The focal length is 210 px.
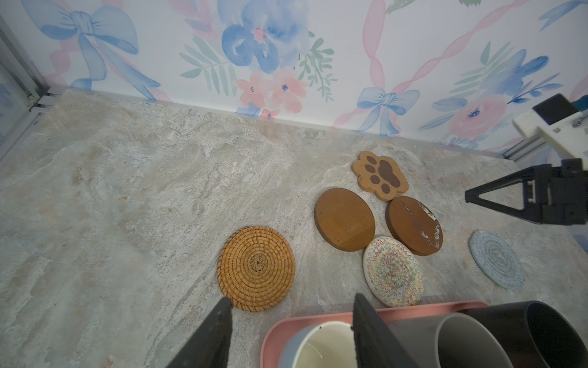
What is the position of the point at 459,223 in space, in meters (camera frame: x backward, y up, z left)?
(-0.430, -0.066, -0.355)

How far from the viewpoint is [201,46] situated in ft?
1.18

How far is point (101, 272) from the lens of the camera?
245 millimetres

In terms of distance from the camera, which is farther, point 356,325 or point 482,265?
point 482,265

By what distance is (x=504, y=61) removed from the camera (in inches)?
16.82

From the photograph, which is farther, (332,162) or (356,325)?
(332,162)

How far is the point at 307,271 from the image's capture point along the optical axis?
0.30m

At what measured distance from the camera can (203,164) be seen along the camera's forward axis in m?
0.35

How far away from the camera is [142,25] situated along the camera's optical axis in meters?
0.33

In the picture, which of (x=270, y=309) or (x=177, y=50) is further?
(x=177, y=50)

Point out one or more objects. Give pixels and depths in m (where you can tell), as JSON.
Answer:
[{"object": "rattan coaster", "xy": [256, 267], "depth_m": 0.281}, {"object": "light blue cup", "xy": [318, 347]}]

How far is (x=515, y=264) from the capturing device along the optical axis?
0.40 m

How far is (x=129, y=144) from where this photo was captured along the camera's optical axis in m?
0.34

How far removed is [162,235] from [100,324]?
102 millimetres

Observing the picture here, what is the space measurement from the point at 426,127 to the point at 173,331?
66.2 cm

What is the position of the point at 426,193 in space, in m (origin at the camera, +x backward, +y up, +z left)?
(-0.455, -0.010, -0.302)

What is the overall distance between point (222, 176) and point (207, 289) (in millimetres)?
166

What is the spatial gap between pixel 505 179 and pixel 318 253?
0.893 ft
